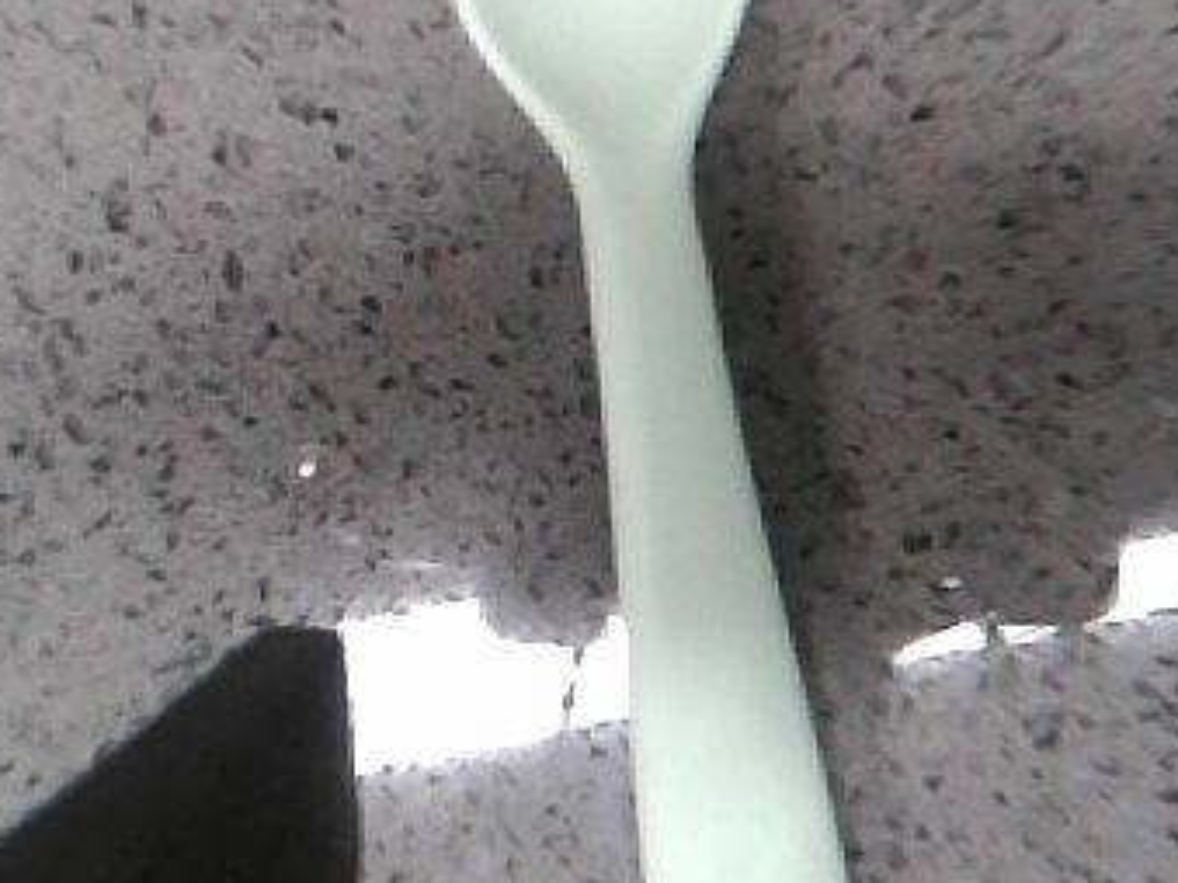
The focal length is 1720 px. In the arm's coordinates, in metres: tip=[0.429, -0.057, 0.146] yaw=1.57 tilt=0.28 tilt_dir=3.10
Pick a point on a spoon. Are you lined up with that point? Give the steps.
Spoon: pixel (665, 394)
Going straight down, the gripper lands at: (799, 474)
Error right in the image ≈ -0.015 m
Error up in the image ≈ 0.011 m
Image right, in the arm's axes = (cos(yaw), sin(yaw)) = (cos(1.57), sin(1.57)) = (0.001, 1.000)
Image up, in the arm's axes = (-sin(yaw), cos(yaw)) = (-1.000, 0.001)
Move = error right × image right + error up × image up = -0.015 × (0.001, 1.000) + 0.011 × (-1.000, 0.001) = (-0.011, -0.015) m
Goal = tip + move = (0.429, -0.057) + (-0.011, -0.015) = (0.418, -0.072) m
Length of the move = √((-0.011)² + (-0.015)²) = 0.019 m
Lined up (within 0.02 m)? 0.019 < 0.02, so yes
